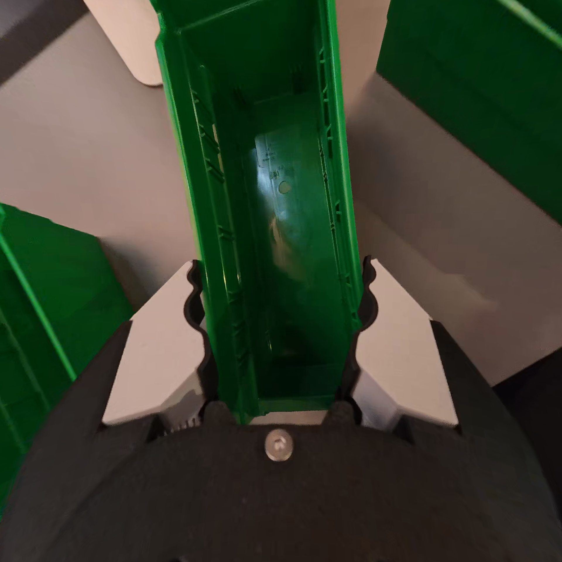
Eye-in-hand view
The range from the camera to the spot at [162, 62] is 13.7 cm.
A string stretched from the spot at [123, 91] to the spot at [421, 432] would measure 38.4 cm.
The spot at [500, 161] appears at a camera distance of 21.8 cm.
